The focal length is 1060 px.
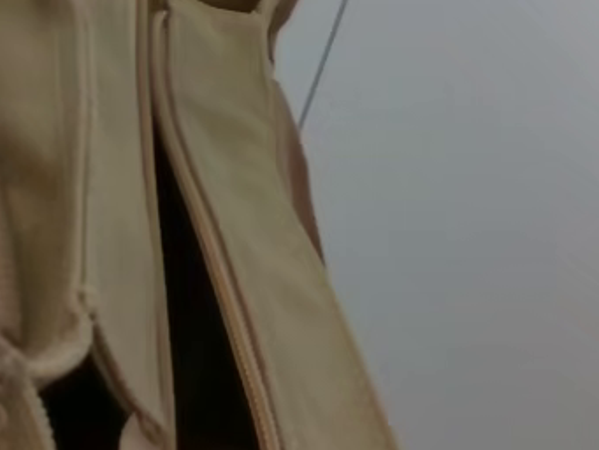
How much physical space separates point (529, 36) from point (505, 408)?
0.203 metres

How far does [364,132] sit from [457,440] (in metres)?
0.183

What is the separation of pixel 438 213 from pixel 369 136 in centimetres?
6.4

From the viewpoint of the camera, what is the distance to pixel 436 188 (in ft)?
1.998

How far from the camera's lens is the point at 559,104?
0.581m

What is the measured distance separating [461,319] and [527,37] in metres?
0.159

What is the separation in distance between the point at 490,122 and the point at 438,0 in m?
0.081

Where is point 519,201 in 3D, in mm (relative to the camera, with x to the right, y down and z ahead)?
(118, -13, 585)

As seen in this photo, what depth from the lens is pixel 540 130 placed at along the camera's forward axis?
584 mm

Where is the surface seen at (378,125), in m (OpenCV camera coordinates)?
(0.047, -0.059, 0.631)

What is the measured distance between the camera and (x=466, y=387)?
590 millimetres

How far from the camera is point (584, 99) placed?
1.887 feet

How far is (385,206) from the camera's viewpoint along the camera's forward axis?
624 mm

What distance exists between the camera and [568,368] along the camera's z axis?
1.856 ft

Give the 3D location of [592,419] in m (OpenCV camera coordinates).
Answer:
(0.147, 0.097, 0.556)

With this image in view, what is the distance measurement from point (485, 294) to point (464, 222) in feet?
0.135

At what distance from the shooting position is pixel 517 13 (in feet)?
1.965

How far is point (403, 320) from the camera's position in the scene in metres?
0.611
